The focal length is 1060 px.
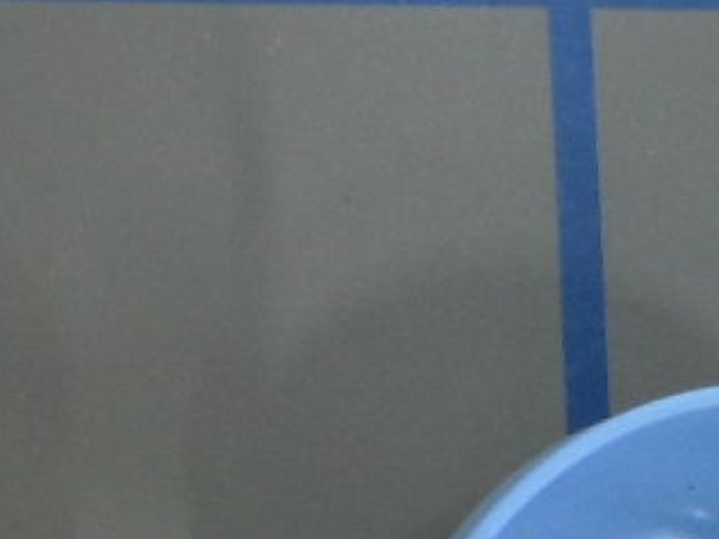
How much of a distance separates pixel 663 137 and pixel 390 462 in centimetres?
9.5

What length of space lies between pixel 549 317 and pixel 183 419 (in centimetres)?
8.2

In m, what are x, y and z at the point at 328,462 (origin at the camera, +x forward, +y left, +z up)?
(0.222, 0.006, -0.040)

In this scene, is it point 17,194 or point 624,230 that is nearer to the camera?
point 17,194

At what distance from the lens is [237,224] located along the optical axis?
222 mm

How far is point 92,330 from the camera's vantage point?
21.6cm

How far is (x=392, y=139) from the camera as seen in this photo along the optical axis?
0.229 metres

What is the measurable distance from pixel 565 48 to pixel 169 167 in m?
0.092

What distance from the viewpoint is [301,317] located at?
223mm

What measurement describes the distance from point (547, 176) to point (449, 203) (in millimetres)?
23

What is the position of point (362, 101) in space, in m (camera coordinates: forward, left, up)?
(0.228, -0.001, 0.037)

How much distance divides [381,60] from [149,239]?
64 mm

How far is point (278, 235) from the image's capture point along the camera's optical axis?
0.223m

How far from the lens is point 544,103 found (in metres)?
0.235

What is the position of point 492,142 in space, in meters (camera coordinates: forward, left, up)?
(0.233, -0.029, 0.028)

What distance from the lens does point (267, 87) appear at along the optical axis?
22.5cm

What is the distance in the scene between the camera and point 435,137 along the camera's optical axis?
23.0cm

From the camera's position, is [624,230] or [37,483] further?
[624,230]

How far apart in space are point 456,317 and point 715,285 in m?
0.060

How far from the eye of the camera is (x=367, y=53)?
22.9cm

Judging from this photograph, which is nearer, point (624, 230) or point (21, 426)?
point (21, 426)
